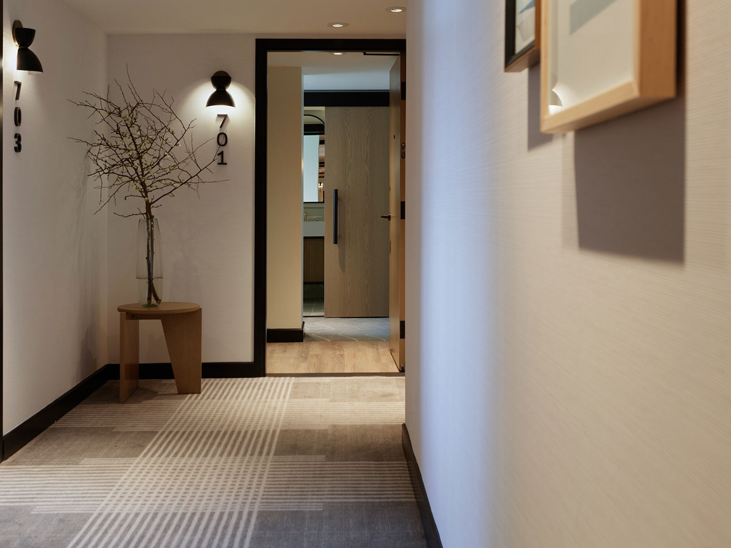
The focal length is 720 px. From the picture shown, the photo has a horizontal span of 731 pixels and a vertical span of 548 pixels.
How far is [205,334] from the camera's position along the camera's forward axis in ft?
15.4

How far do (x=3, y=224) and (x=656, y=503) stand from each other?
3012 mm

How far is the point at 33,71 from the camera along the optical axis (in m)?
3.19

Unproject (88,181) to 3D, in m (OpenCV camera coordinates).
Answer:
(-1.65, -0.55, 4.18)

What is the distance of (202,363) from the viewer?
4.71m

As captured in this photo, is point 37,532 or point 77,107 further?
point 77,107

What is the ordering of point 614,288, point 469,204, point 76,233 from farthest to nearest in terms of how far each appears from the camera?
point 76,233
point 469,204
point 614,288

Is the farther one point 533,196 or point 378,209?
point 378,209

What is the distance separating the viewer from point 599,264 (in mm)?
780

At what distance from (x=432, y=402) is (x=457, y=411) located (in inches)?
20.3

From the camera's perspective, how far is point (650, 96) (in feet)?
1.95

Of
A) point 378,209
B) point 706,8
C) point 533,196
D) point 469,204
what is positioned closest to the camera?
point 706,8

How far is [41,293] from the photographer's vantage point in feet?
11.4

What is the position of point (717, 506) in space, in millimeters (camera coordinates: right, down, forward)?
(258, 171, 540)

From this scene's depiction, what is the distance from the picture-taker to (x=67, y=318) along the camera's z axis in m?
3.85

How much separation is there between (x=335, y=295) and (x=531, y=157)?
21.0 ft

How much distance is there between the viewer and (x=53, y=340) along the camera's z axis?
11.9 feet

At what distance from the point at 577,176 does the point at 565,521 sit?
421 mm

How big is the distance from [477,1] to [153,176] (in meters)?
3.34

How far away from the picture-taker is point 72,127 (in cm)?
392

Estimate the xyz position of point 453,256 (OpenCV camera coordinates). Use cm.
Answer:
(22, -4, 179)

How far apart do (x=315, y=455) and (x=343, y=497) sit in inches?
20.0

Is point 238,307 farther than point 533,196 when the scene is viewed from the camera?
Yes
